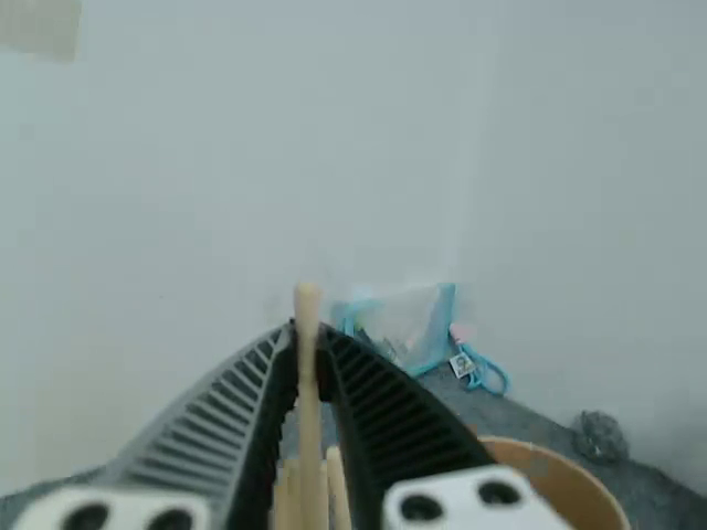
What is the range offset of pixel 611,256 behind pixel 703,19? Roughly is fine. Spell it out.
seventy-seven millimetres
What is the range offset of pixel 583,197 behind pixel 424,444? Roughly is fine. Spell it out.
four hundred forty-five millimetres
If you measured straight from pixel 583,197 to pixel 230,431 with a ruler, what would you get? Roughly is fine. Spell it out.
five hundred twenty-eight millimetres
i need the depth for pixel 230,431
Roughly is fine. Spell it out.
eighty-eight millimetres
